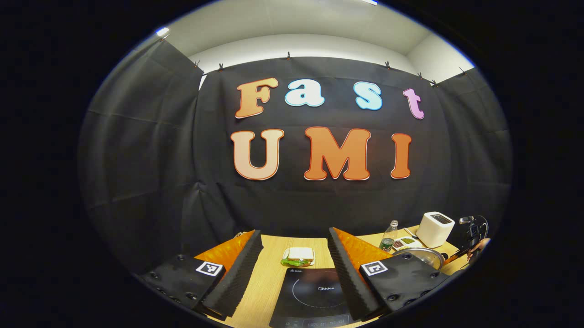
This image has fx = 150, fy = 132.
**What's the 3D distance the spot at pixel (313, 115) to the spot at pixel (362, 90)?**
0.376 m

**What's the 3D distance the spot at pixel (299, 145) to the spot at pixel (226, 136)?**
0.429 m

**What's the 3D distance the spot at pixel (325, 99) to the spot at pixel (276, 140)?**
0.370 m

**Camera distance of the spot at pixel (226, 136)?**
0.767 m

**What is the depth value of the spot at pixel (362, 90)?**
0.668 m

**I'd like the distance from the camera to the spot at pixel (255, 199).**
0.743 m

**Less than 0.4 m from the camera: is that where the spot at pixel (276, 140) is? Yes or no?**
no

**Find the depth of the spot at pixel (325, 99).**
0.695 m

